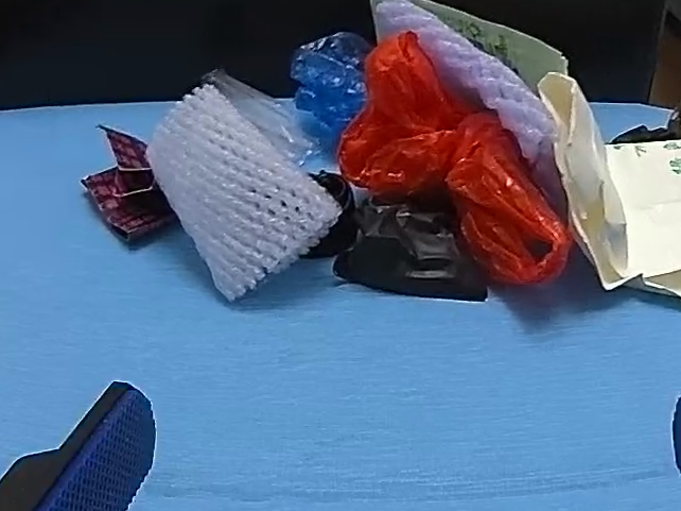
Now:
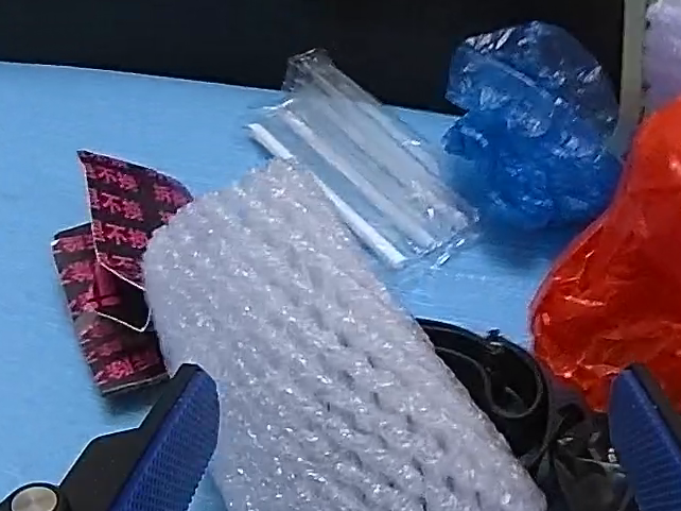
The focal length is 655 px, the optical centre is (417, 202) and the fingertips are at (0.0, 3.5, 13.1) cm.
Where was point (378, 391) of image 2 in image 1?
[261, 170]
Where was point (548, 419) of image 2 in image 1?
[349, 196]
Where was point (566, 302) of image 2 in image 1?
[351, 144]
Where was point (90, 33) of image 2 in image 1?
[67, 81]
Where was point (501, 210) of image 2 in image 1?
[327, 130]
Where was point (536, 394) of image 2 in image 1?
[344, 188]
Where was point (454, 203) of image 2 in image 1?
[305, 137]
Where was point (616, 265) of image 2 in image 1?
[370, 120]
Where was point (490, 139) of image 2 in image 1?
[316, 93]
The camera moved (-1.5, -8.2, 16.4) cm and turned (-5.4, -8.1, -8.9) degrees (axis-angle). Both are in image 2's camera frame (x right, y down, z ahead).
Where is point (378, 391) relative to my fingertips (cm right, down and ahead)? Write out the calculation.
Match in image 1: (261, 170)
Lens distortion: small
Without the rotation = (261, 170) rotated by (5.4, 8.1, 8.9) degrees = (366, 93)
Disparity in y = 93 − 391 = -298 px
Pixels from centre = 93 − 202 = -109 px
Depth = (focal length × move down − pixels from centre × move ahead) / disparity = (655 × (-8.2) − (-109) × 16.4) / (-298) = (-5371 − (-1787.6)) / (-298) = -3583.4 / (-298) = 12.0 cm
Right of the camera = (x − centre x) × depth / focal length = (378 − 417) × 12.0 / 655 = -0.7 cm
Down from the camera = (y − centre y) × depth / focal length = (391 − 202) × 12.0 / 655 = 3.5 cm
From the fingertips = (right, down, depth) − fingertips = (-0.7, 3.5, 12.0) − (0.0, 3.5, 13.1) = (-0.7, 0.0, -1.1) cm
Between the fingers? yes
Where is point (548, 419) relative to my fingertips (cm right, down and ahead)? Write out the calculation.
Match in image 1: (349, 196)
Lens distortion: small
Without the rotation = (349, 196) rotated by (5.4, 8.1, 8.9) degrees = (448, 131)
Disparity in y = 131 − 419 = -288 px
Pixels from centre = 131 − 202 = -71 px
Depth = (focal length × move down − pixels from centre × move ahead) / disparity = (655 × (-8.2) − (-71) × 16.4) / (-288) = (-5371 − (-1164.4)) / (-288) = -4206.6 / (-288) = 14.6 cm
Right of the camera ≈ 3.1 cm
Down from the camera ≈ 5.1 cm
From the fingertips = (right, down, depth) − fingertips = (3.1, 5.1, 14.6) − (0.0, 3.5, 13.1) = (3.1, 1.6, 1.5) cm
Between the fingers? no
